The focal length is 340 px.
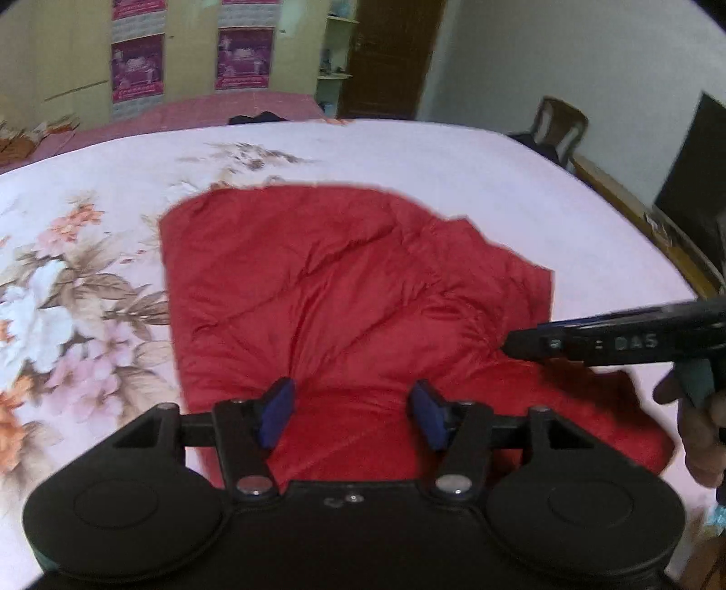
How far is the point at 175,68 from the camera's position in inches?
61.26

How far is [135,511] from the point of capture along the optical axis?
0.149ft

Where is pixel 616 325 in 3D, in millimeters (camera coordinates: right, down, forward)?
(137, 10, 140)

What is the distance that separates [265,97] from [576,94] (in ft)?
6.246

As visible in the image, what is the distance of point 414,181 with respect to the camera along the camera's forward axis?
1.415 ft

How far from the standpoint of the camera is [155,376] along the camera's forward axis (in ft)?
0.609

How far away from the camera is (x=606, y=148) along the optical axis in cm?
144.1

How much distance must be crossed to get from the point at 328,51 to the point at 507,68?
1.405 m

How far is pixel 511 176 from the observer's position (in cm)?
53.7

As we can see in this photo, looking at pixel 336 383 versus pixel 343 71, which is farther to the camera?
pixel 343 71

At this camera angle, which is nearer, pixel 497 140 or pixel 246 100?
pixel 497 140

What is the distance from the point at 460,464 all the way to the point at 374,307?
100 millimetres

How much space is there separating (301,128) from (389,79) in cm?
269.9

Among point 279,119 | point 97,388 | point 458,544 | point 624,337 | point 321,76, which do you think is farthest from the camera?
point 321,76

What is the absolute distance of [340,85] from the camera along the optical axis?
243.8 centimetres

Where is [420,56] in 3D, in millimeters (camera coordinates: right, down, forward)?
(594, -2290, 2453)

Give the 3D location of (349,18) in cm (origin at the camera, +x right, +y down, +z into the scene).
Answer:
(-4.7, -228.1, 196.5)

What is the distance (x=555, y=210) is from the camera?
47.6 cm

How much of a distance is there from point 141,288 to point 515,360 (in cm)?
27.2

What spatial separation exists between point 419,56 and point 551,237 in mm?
3022

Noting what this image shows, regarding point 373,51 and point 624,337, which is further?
point 373,51

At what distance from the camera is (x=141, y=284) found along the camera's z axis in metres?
0.235

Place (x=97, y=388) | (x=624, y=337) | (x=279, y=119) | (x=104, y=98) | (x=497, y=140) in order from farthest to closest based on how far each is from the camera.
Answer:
1. (x=104, y=98)
2. (x=279, y=119)
3. (x=497, y=140)
4. (x=97, y=388)
5. (x=624, y=337)
